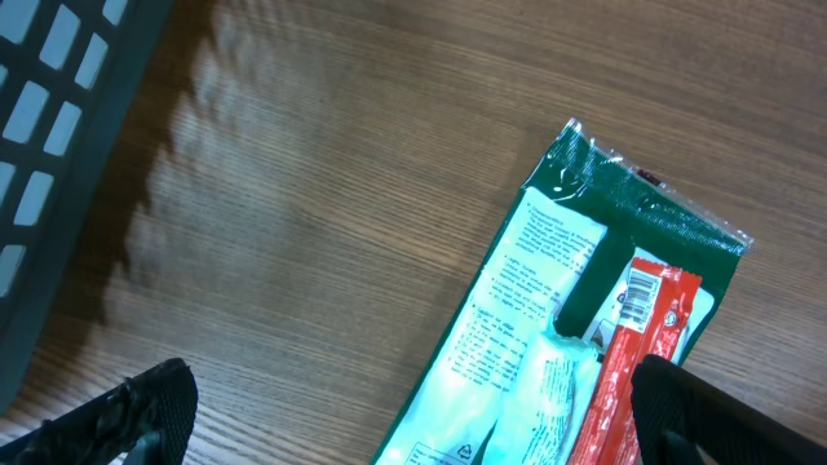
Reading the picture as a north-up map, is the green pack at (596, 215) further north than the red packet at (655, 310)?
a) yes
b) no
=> a)
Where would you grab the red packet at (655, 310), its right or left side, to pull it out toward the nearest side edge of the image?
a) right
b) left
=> a)
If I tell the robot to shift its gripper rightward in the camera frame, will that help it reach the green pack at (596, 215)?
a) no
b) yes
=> b)
